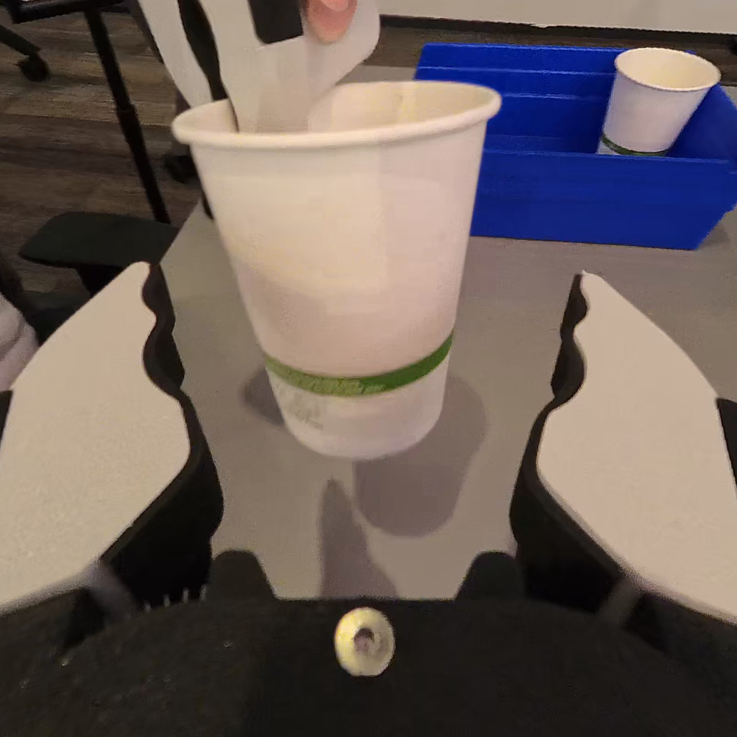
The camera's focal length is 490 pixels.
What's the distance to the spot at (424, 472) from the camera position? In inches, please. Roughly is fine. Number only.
13
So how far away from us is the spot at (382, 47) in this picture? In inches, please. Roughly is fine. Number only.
92
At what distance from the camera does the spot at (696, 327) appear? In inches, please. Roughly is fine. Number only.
16
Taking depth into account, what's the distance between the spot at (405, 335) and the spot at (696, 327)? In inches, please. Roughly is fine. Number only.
14
